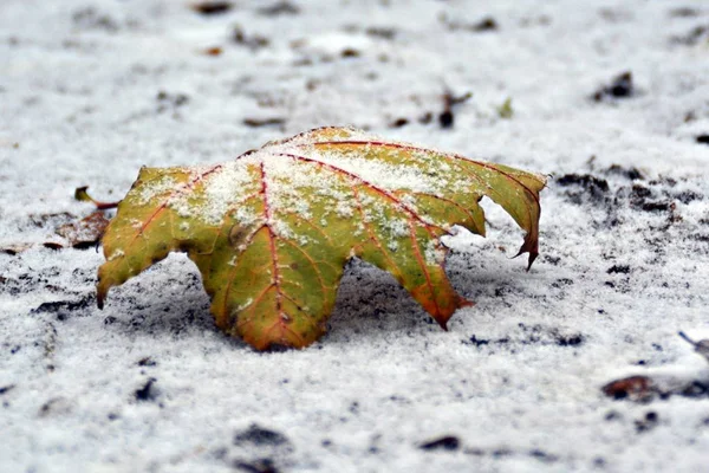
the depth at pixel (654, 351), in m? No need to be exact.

I'd estimate 0.32 m.

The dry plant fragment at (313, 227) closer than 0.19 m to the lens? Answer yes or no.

No

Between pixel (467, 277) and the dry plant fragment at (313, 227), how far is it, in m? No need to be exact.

Looks like 0.06 m.

